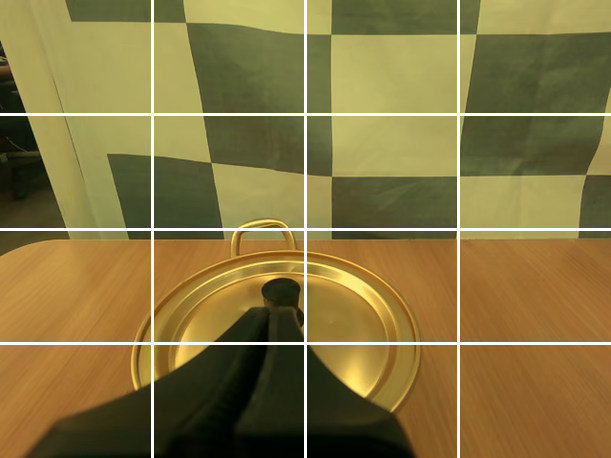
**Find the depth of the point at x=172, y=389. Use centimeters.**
7

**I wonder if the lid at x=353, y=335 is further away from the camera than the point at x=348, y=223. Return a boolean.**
False

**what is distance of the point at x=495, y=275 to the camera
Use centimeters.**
40

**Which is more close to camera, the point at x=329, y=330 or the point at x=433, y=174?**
point at x=329, y=330

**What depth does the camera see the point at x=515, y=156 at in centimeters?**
45

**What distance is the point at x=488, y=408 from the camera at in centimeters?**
26

